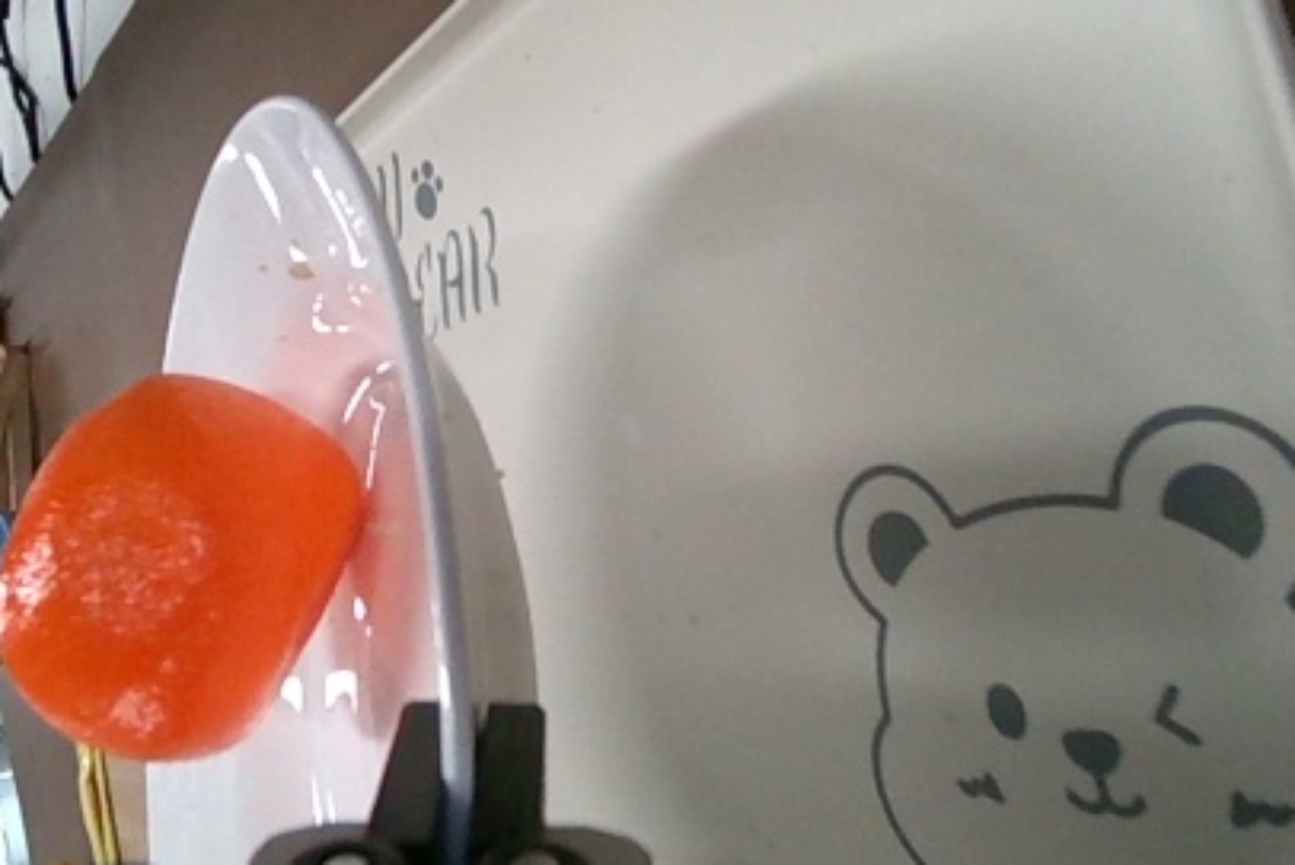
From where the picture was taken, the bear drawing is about 21.9cm away.
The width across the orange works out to 5.2cm.
